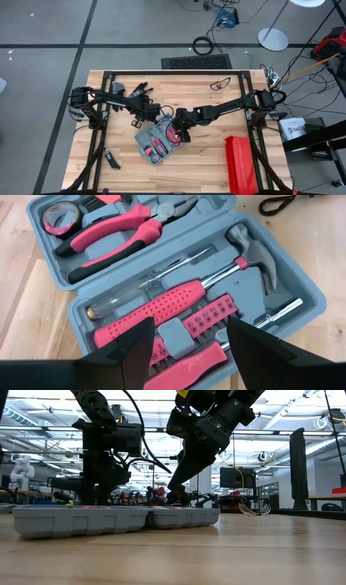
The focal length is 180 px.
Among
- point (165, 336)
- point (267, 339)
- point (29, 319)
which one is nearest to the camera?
point (267, 339)

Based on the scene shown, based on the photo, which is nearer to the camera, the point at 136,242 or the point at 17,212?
the point at 136,242

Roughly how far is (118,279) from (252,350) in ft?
0.418

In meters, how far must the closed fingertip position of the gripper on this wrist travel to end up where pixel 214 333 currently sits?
0.050

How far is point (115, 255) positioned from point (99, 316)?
0.061 m

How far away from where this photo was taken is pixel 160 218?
18.3 centimetres

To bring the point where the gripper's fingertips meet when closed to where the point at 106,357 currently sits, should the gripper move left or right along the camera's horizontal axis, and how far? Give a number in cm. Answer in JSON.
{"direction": "left", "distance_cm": 3.3}

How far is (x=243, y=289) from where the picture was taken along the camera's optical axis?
0.514 feet

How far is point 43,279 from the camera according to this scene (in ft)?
0.623

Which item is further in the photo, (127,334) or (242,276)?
(242,276)

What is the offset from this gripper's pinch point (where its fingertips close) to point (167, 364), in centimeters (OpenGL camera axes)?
(-1.6, -4.2, -3.8)

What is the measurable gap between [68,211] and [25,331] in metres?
0.133

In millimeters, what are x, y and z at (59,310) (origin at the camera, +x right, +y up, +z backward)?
(-119, -18, -179)

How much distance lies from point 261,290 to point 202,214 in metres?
0.097

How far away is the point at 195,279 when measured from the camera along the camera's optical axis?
0.536 feet

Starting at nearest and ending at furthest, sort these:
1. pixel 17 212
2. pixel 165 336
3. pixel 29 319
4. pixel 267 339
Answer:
pixel 267 339, pixel 165 336, pixel 29 319, pixel 17 212

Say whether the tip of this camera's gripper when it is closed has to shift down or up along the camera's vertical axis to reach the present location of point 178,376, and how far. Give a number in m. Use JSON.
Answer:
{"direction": "down", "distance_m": 0.046}

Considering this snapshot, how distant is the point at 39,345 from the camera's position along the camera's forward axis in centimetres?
16.9

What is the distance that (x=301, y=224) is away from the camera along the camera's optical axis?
0.205m

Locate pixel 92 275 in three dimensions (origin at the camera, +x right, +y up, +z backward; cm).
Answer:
(-7.9, 1.8, -16.8)

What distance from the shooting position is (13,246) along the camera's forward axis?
20.4 cm

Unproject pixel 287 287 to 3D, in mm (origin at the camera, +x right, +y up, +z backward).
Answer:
(105, 6, -161)

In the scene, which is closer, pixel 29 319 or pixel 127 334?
pixel 127 334

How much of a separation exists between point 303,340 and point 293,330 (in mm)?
40

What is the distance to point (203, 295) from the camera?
158 mm

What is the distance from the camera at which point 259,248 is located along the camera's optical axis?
166 mm

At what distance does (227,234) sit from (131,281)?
0.350 feet
